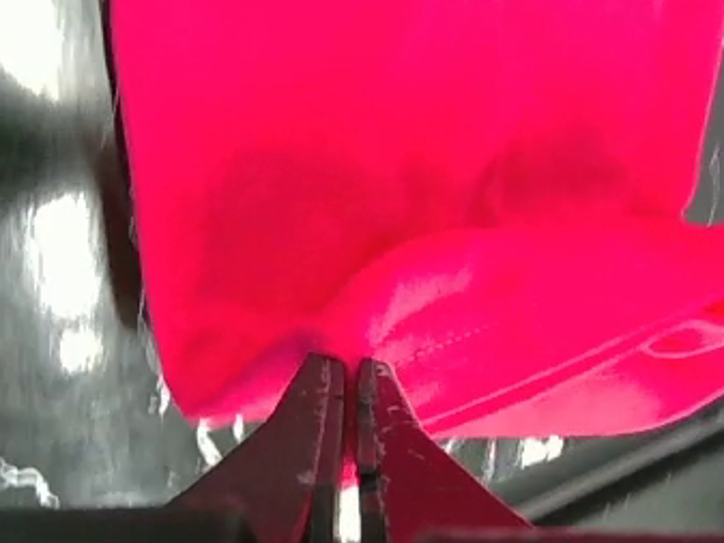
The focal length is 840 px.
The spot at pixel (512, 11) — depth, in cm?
It's about 22.6 cm away.

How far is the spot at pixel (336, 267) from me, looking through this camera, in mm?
The camera is 217 mm from the spot at pixel (336, 267).

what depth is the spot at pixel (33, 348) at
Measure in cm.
It's roughly 20.1 cm from the lens.

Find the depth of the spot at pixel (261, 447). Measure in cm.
Around 10.1 cm.

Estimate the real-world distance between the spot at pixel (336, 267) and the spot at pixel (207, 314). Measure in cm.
The distance is about 3.5 cm.

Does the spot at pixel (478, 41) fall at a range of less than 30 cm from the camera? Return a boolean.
true

